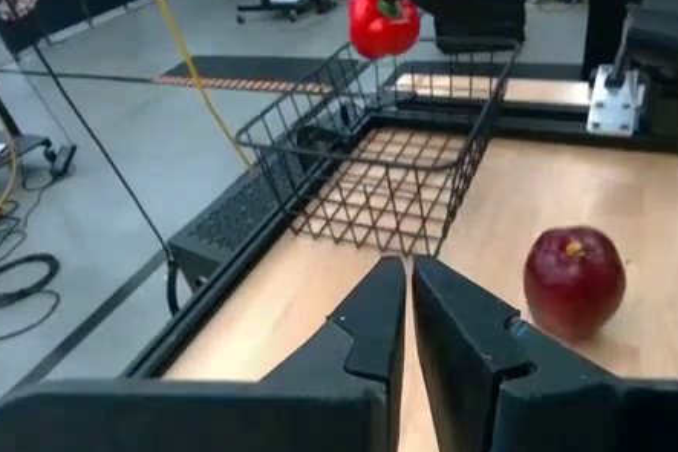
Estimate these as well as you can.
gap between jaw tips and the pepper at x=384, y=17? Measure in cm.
42.8

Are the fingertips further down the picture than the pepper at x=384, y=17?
yes

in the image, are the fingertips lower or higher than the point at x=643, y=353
higher

